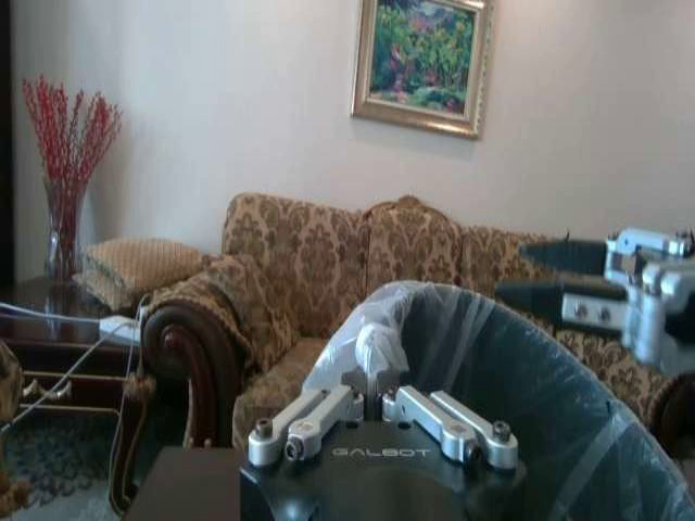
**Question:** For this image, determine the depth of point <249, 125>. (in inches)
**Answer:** It's about 81.5in away.

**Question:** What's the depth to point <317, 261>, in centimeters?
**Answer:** Close to 184.3cm.

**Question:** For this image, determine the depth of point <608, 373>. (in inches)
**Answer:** Point <608, 373> sits about 64.1in away.

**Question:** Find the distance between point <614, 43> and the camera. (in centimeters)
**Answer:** Point <614, 43> sits about 229.9cm away.

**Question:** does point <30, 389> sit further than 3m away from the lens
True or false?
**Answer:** false

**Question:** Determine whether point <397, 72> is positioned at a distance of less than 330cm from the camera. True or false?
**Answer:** true

